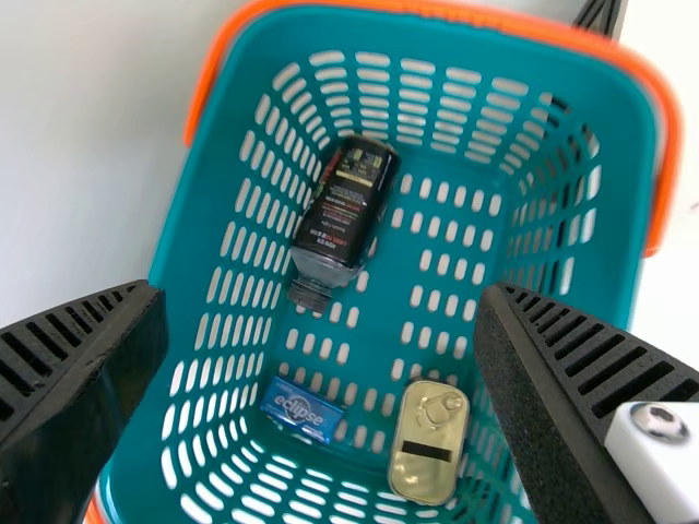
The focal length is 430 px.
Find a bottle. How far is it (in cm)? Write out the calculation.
Pixel: (329, 245)
Edges: (304, 305), (377, 141)
Apparent size = sqrt((377 - 304)^2 + (305 - 141)^2) = 180 px
Real size ≈ 16.3 cm
Distance = focal length * real size / apparent size = 430 * 16.3 / 180 = 38.9 cm
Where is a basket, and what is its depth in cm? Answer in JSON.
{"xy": [518, 120], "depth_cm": 33.2}
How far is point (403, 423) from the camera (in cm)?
36.9
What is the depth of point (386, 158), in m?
0.385
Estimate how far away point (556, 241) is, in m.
0.305
